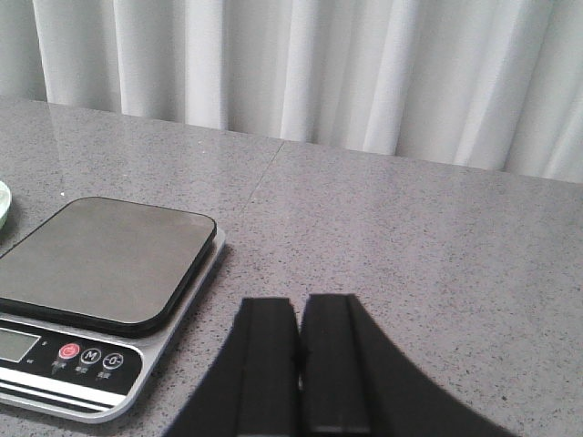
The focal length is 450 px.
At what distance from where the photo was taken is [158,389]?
0.29 meters

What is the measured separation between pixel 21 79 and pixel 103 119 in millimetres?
198

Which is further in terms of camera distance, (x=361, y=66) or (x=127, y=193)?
(x=361, y=66)

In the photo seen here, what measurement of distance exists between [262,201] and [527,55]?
0.41 meters

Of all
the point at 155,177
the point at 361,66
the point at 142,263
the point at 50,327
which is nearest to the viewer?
the point at 50,327

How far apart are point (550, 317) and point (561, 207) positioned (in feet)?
0.80

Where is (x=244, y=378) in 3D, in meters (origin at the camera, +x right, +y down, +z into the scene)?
(-0.008, 0.030, 0.079)

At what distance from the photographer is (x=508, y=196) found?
58.6 centimetres

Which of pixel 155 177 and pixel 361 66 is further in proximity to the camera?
pixel 361 66

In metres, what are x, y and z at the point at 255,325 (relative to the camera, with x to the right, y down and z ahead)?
(-0.007, 0.025, 0.097)

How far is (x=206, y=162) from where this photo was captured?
0.59 meters

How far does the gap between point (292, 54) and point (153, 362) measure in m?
0.48

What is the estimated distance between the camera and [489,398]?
0.995 feet

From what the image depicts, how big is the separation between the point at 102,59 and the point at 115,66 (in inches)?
0.90

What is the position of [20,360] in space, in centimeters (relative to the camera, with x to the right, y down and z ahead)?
(-16.1, 9.2, 27.2)

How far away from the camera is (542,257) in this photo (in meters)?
0.47

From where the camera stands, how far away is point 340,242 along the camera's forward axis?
0.45 meters

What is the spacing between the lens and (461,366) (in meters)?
0.33

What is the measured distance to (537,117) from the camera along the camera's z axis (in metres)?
0.64

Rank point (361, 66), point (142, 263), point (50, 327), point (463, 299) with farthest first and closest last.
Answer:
point (361, 66) > point (463, 299) > point (142, 263) > point (50, 327)

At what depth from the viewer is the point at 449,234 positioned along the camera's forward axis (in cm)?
48.7

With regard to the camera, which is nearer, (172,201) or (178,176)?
(172,201)

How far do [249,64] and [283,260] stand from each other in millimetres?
371
